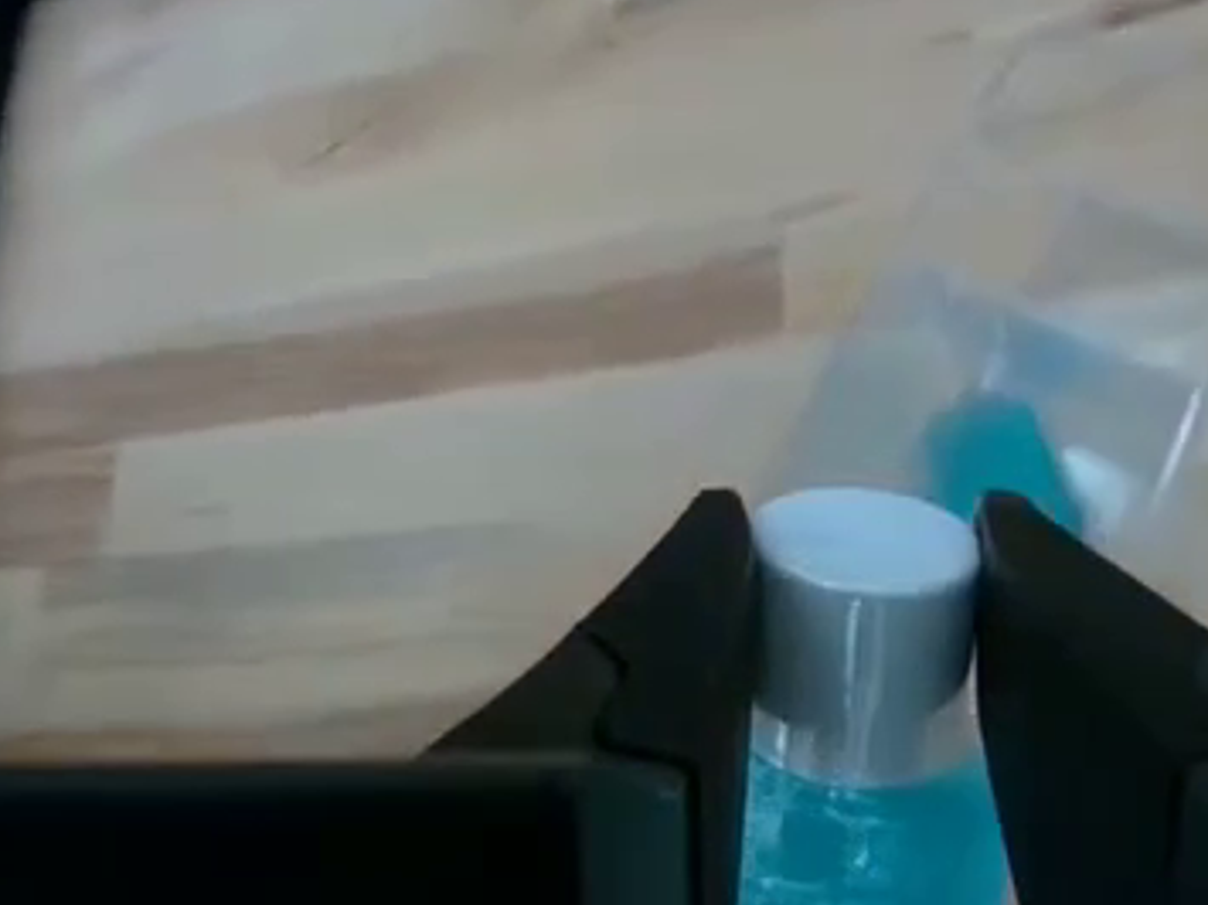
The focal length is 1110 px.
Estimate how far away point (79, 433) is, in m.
0.42
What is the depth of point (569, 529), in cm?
32.9
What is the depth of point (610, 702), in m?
0.07
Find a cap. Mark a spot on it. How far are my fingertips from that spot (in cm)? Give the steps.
Where the fingertips would meet: at (862, 537), depth ≈ 10.9 cm
Cap: at (866, 552), depth ≈ 9.8 cm
Forward = object depth - fingertip depth = 9.8 - 10.9 = -1.1 cm
Right of the fingertips ≈ -0.1 cm
Down from the fingertips ≈ -0.1 cm
Distance = √(forward² + right² + down²) = √((-1.1)² + (-0.1)² + (-0.1)²) = 1.1 cm
